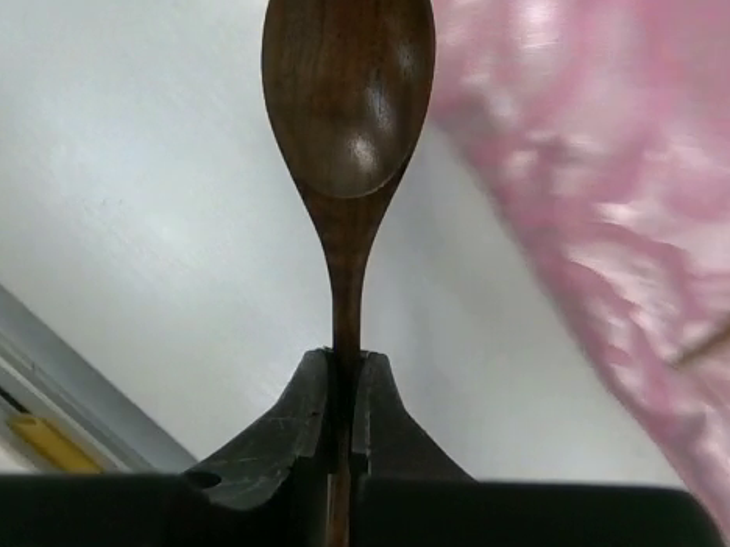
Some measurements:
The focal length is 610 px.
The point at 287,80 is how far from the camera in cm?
about 12.1 centimeters
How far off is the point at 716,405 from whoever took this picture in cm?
about 23.8 centimeters
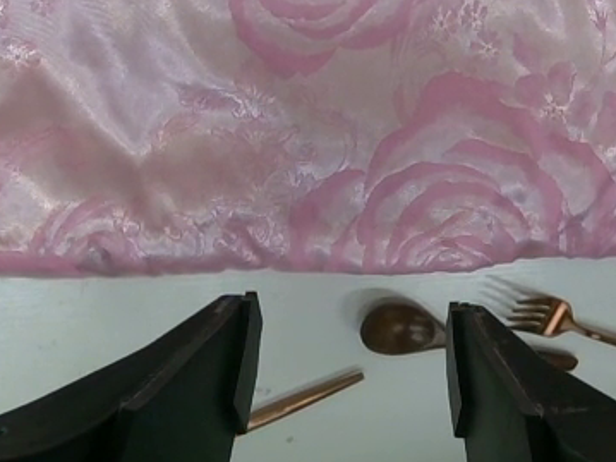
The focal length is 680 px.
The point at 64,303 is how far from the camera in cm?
about 35.0 centimeters
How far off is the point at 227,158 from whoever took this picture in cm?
about 32.8 centimeters
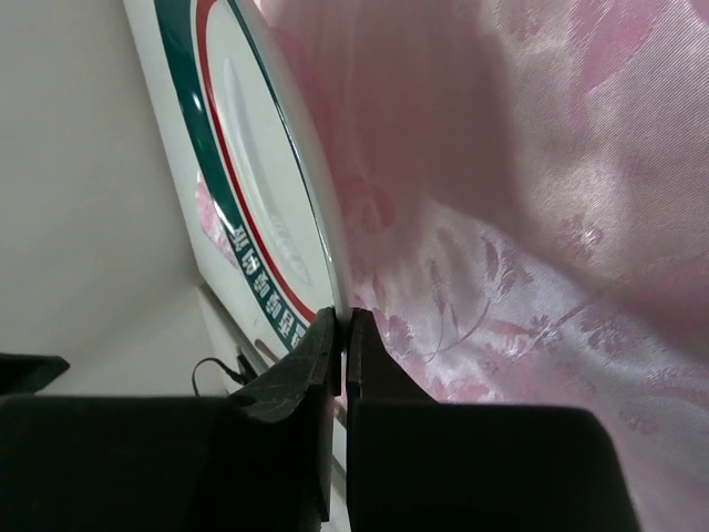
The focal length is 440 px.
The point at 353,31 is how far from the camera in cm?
about 18.2 centimeters
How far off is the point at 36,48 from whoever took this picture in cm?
about 52.5 centimeters
